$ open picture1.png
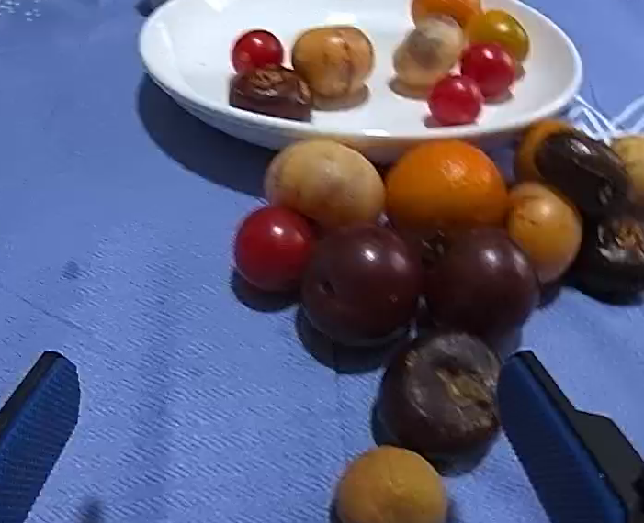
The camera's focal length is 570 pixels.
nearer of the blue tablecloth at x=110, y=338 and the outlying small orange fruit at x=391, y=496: The outlying small orange fruit.
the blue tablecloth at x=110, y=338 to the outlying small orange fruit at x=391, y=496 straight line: 11 cm.
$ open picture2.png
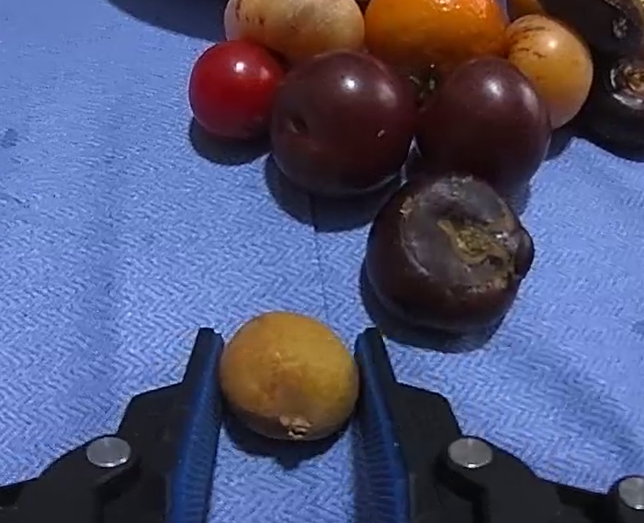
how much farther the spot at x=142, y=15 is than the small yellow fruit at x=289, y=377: 11 cm.
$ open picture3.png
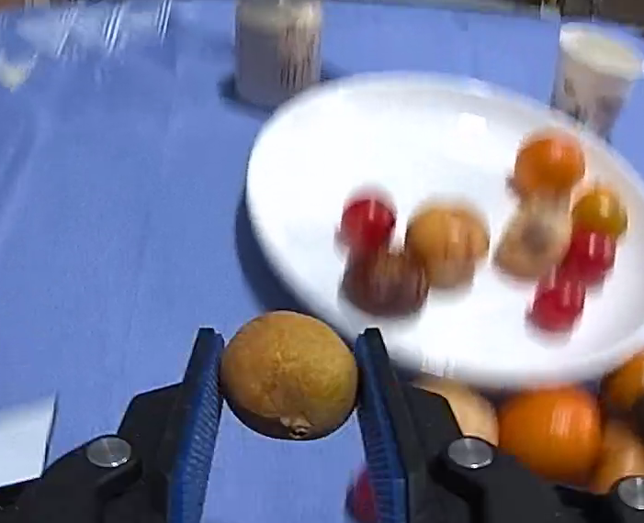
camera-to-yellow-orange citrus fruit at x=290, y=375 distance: 10 cm.
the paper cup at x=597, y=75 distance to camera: 36 cm.
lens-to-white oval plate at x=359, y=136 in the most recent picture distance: 37 cm.
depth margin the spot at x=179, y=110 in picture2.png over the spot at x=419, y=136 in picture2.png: 3 cm.
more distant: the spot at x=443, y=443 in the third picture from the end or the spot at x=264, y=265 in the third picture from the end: The spot at x=264, y=265 in the third picture from the end.
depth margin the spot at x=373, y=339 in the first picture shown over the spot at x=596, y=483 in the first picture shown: 10 cm.
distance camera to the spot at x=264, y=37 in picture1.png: 28 cm.
